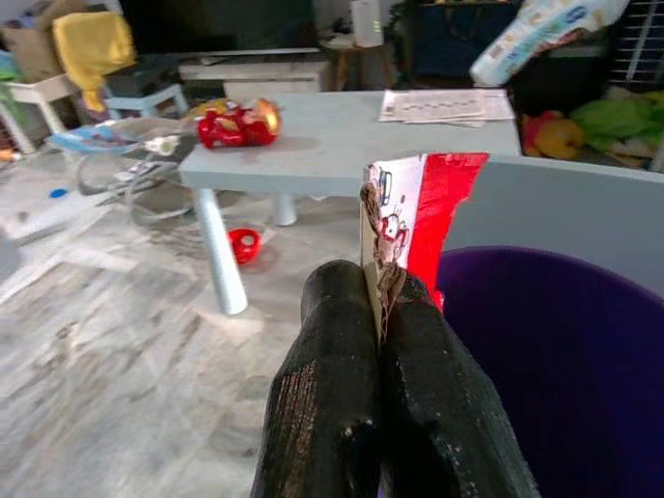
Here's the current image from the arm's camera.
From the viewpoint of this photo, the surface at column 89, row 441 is 95.3cm away.
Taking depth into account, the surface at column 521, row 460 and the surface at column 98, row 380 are 124.1cm apart.
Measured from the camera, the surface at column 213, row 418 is 97.3cm away.
